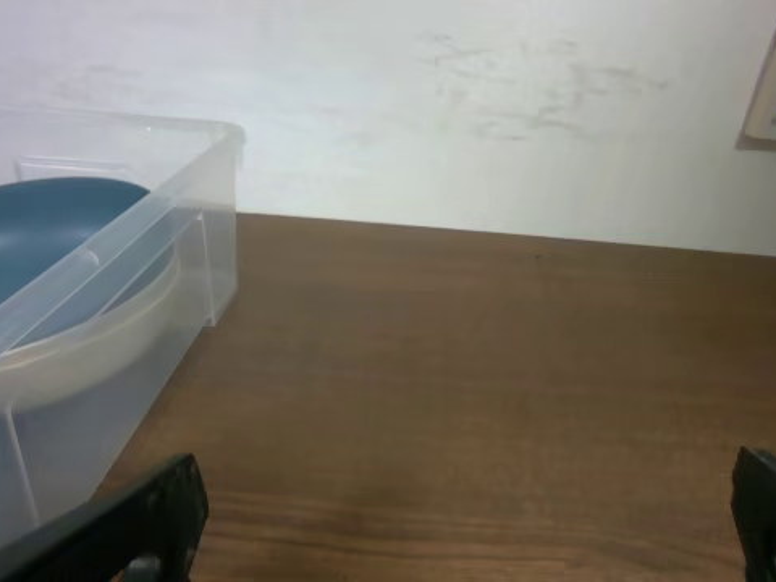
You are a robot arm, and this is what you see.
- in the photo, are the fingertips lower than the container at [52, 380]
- yes
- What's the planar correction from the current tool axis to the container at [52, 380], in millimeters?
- left 179 millimeters, then down 61 millimeters
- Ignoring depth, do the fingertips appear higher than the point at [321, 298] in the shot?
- no
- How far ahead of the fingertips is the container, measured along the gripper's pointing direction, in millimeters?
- ~119 millimeters
